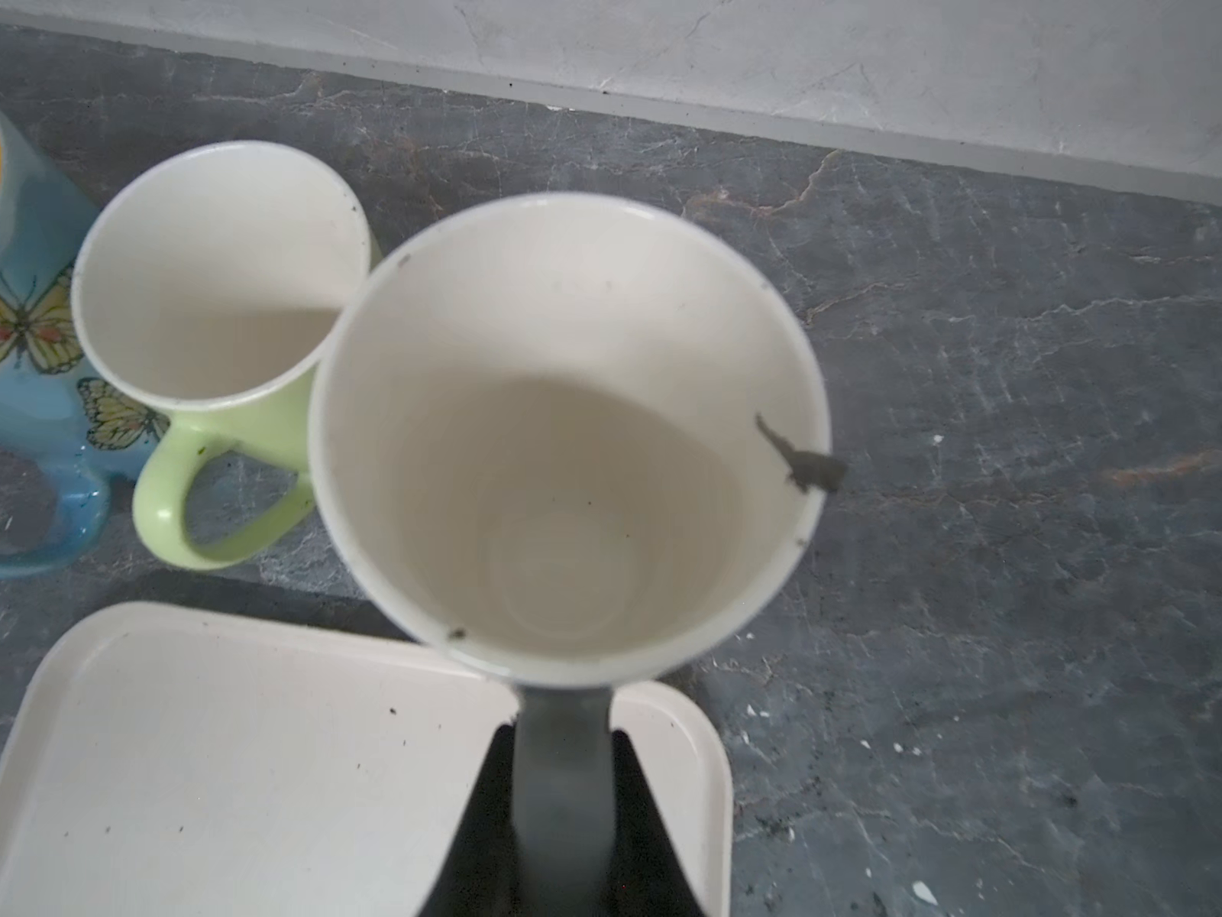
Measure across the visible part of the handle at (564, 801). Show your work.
Real size: about 1.4 cm
Edges: (512, 801), (615, 801)
Size in pixels = 615 - 512 = 103 px
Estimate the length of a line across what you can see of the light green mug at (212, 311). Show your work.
Real size: about 11.7 cm
Edges: (152, 551), (256, 142)
Size in pixels = sqrt((256 - 152)^2 + (551 - 142)^2) = 422 px
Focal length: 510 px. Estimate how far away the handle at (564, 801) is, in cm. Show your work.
Depth = focal length * real size / size in pixels = 510 * 1.4 / 103 = 6.9 cm
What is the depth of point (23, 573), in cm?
17.6
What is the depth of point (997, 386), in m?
0.259
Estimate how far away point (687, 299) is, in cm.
10.1
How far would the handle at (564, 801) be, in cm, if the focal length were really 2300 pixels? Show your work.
Depth = focal length * real size / size in pixels = 2300 * 1.4 / 103 = 31.3 cm
